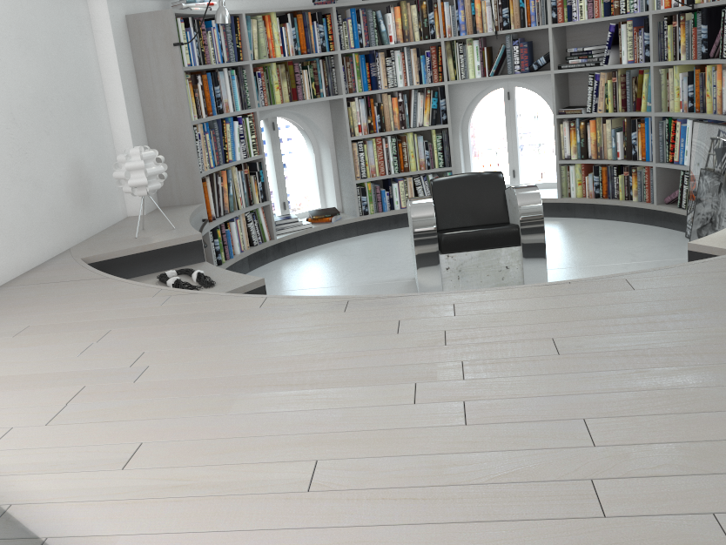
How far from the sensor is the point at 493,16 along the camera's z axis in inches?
256

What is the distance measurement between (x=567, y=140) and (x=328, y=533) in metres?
5.70

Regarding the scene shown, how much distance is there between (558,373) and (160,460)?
3.45 feet

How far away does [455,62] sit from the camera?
6.89 m

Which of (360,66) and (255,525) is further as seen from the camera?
(360,66)

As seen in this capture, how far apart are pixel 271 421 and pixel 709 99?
4.68 m

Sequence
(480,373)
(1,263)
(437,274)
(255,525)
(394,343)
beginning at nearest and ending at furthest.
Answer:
(255,525) → (480,373) → (394,343) → (1,263) → (437,274)

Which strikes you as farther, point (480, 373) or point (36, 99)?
point (36, 99)

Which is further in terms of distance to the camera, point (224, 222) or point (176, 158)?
point (224, 222)

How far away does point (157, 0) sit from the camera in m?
5.68

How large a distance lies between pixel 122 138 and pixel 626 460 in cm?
439

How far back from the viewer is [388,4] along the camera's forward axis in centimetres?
698

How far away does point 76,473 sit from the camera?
6.04 feet

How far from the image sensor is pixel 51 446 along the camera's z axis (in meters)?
2.00

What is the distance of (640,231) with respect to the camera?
241 inches

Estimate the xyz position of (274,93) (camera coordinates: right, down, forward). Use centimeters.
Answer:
(-75, -151, 646)

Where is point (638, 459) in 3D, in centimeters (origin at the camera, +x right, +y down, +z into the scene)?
(57, 39, 164)

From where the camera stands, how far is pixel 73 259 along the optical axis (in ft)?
13.8

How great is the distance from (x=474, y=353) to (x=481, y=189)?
3.16 meters

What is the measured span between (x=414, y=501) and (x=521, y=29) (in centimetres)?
574

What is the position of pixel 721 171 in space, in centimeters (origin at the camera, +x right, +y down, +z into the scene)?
(241, -68, 525)

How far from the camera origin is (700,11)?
17.7 feet

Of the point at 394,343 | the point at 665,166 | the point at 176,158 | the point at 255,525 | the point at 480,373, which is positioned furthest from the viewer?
the point at 665,166
